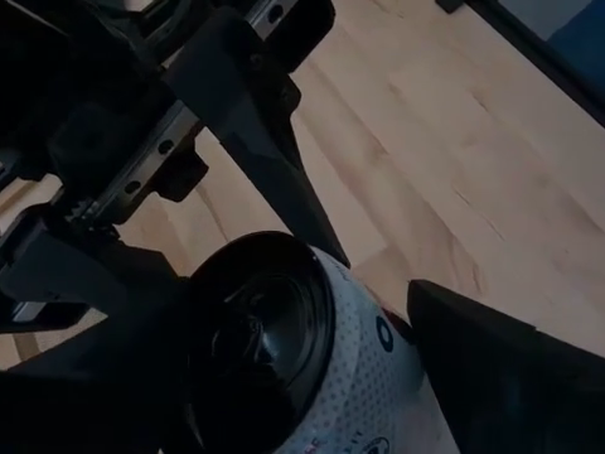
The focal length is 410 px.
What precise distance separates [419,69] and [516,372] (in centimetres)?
39.7

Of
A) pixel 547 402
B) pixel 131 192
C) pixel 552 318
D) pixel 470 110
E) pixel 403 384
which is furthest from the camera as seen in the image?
pixel 470 110

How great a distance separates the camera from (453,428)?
8.9 cm

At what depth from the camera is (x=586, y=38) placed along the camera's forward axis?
37.9 centimetres

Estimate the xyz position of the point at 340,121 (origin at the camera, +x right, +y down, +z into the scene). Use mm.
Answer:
(38, -108, 424)

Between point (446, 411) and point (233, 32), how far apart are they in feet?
0.380

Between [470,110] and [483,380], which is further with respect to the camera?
[470,110]

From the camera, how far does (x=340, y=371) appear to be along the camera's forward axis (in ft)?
0.258

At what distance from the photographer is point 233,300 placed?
9.6cm

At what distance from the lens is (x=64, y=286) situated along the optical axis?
0.133 metres

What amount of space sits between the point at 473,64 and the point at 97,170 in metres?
0.375

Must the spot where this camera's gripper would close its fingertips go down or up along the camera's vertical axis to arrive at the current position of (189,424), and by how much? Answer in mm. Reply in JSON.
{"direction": "down", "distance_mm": 23}

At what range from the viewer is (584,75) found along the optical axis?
1.222ft

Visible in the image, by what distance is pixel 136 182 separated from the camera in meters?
0.155

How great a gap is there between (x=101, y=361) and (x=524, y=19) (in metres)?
0.467

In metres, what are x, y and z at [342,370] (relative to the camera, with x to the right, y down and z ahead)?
(0.007, 0.027, 0.079)

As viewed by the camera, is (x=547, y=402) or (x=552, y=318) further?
(x=552, y=318)

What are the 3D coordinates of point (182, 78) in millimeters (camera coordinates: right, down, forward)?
(-36, -45, 121)

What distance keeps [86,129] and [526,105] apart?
0.374 metres

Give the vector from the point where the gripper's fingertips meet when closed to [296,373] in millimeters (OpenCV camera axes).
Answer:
(-3, 10, -26)

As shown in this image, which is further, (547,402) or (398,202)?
(398,202)

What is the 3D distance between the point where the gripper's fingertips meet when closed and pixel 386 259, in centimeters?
28.0

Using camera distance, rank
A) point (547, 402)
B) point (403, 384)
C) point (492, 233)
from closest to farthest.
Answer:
point (547, 402), point (403, 384), point (492, 233)

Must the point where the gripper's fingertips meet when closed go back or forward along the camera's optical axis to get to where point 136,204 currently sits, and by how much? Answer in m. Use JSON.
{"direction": "forward", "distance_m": 0.053}

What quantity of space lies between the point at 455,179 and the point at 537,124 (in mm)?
83

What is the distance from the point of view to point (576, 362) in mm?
67

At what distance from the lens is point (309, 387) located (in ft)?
0.265
